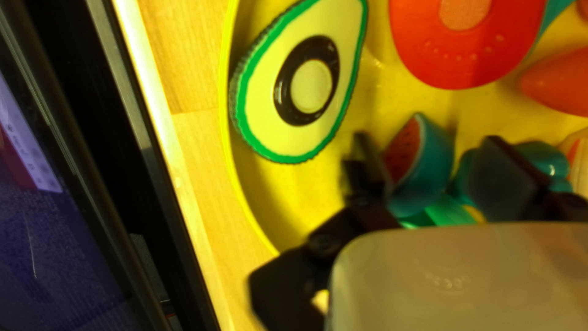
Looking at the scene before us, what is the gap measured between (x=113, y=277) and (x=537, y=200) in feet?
0.562

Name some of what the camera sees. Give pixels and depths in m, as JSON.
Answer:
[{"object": "toy watermelon slice", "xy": [421, 160], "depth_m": 0.132}]

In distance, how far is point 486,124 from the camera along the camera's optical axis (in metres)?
0.165

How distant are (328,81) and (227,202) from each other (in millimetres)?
80

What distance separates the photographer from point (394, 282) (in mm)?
67

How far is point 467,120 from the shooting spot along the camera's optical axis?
162mm

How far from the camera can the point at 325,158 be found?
156 mm

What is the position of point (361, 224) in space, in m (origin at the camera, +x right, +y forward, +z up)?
(0.022, 0.104, -0.020)

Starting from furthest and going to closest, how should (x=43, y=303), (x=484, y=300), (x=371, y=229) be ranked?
(x=43, y=303) > (x=371, y=229) > (x=484, y=300)

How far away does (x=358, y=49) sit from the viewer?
0.390 ft

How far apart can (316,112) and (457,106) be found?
0.265ft

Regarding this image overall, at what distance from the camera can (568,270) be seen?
0.219 feet

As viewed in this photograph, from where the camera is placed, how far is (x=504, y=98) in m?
0.160

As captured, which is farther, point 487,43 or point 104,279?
point 104,279

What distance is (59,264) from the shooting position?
0.524ft

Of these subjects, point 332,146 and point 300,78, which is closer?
point 300,78

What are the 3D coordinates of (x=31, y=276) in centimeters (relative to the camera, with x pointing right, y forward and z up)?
(-14.4, 17.9, -6.2)

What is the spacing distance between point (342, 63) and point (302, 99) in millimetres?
20
